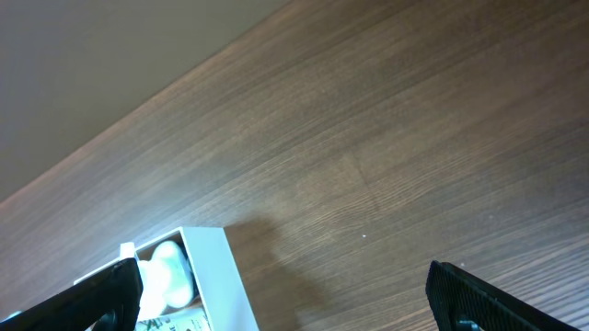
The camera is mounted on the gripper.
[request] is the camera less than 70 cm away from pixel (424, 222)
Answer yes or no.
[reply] yes
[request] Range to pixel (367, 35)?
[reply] 45.9 cm
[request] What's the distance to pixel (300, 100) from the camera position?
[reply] 46.9 cm
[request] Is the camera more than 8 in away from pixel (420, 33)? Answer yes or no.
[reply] yes
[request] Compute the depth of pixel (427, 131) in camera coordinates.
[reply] 40.3 cm
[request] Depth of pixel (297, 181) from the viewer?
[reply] 44.3 cm
